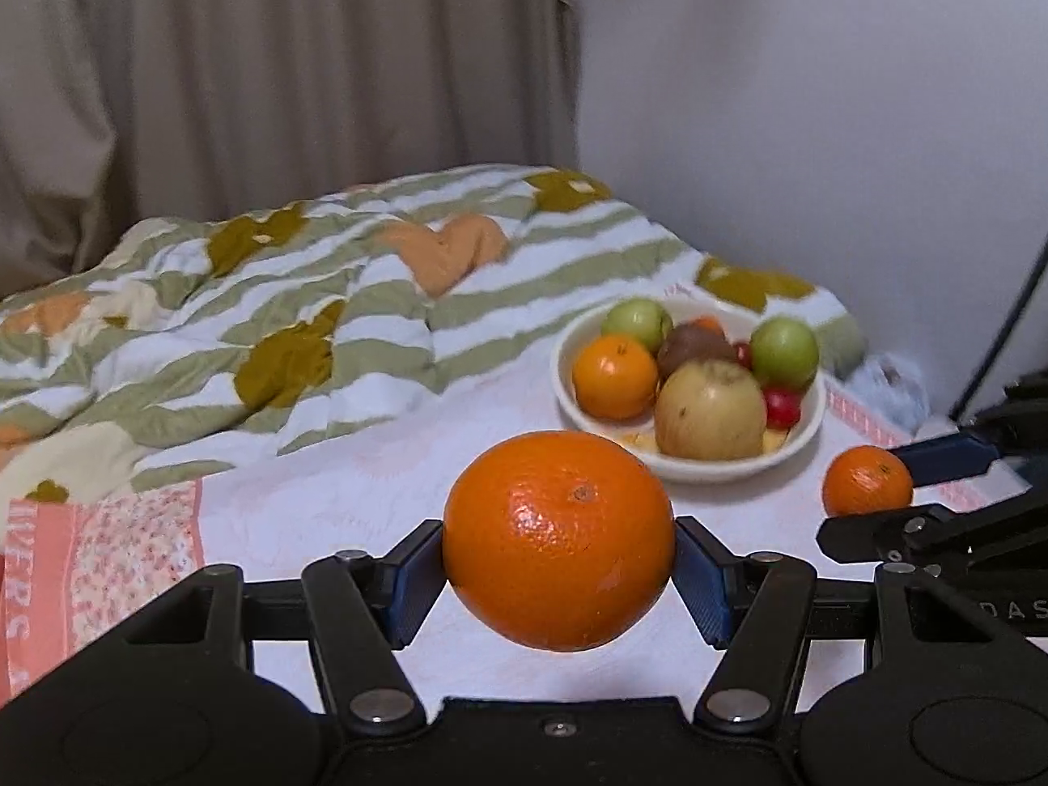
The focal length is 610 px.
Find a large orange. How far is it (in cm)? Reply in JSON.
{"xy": [557, 529], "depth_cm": 12.6}
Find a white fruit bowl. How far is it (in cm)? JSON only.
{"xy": [688, 471], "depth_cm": 35.4}
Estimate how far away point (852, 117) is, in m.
0.81
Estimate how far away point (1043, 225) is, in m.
0.60
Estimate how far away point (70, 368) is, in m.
0.71
